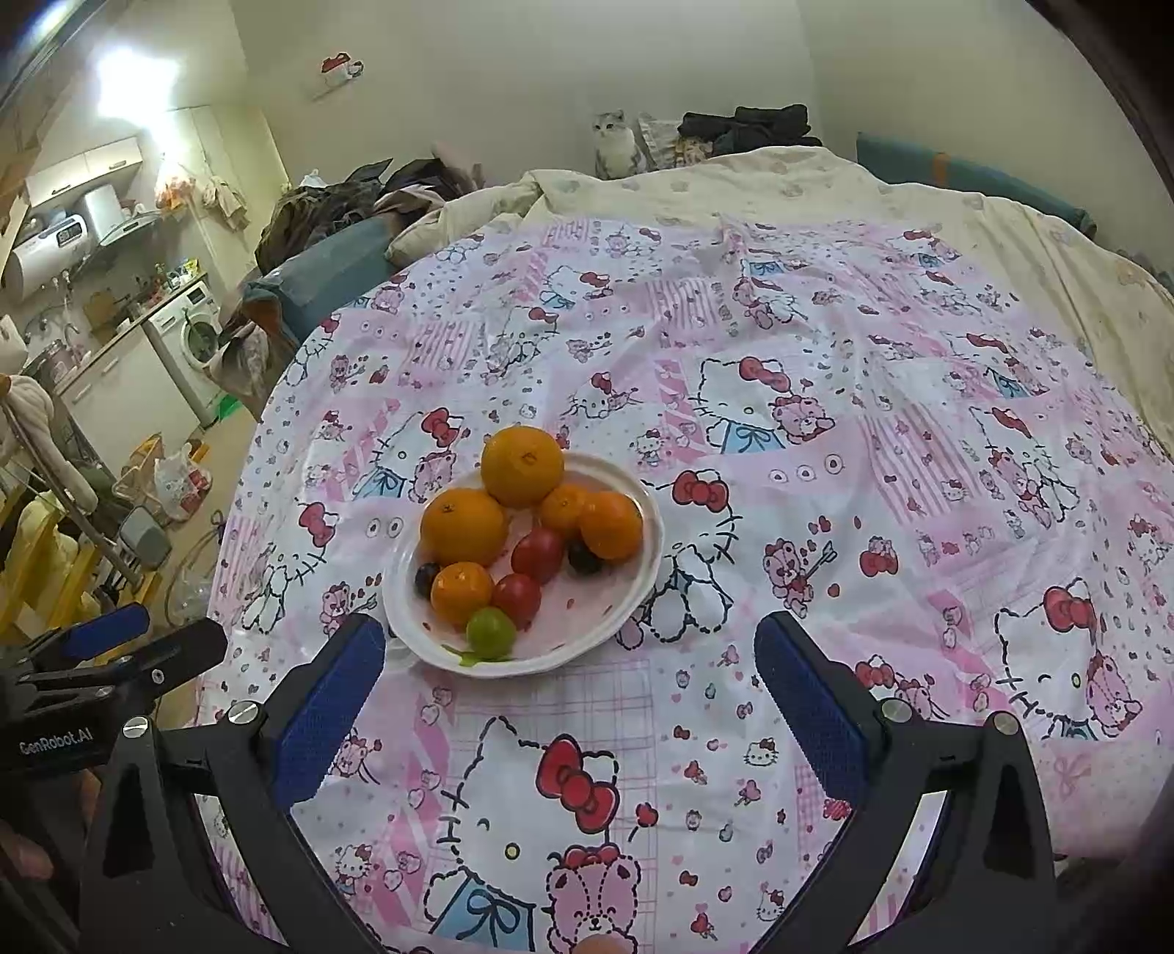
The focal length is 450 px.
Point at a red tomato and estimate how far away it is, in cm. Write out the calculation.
Location: (515, 594)
Edge pixels: (500, 579), (535, 613)
Size in the image = sqrt((535 - 500)^2 + (613 - 579)^2) = 49 px
Physical size ≈ 3.1 cm
Depth = focal length * physical size / size in the image = 450 * 3.1 / 49 = 28.5 cm
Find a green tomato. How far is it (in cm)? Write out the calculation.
Location: (491, 634)
Edge pixels: (468, 622), (513, 645)
Size in the image = sqrt((513 - 468)^2 + (645 - 622)^2) = 51 px
Physical size ≈ 3.0 cm
Depth = focal length * physical size / size in the image = 450 * 3.0 / 51 = 26.5 cm
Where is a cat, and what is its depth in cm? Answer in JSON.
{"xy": [621, 157], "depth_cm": 110.0}
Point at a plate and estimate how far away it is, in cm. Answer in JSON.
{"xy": [580, 610], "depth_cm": 28.3}
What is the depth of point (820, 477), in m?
0.290
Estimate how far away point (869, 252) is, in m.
0.535
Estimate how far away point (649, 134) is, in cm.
119.6
